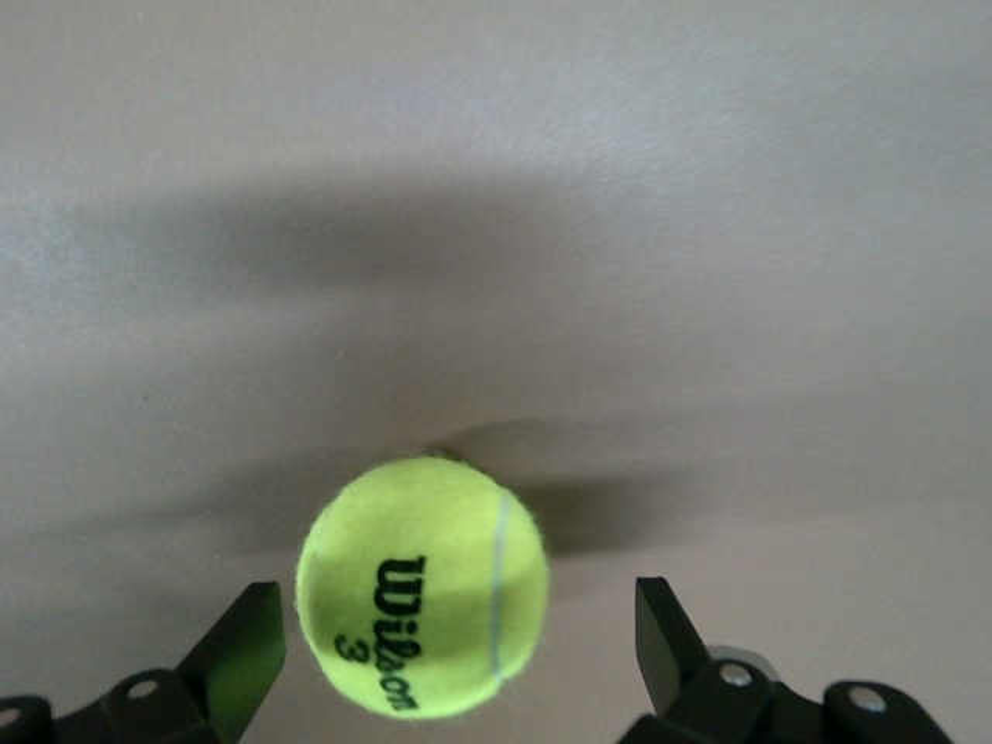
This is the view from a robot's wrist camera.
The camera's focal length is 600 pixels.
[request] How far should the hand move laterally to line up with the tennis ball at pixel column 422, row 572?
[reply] Maybe 7 mm to the left.
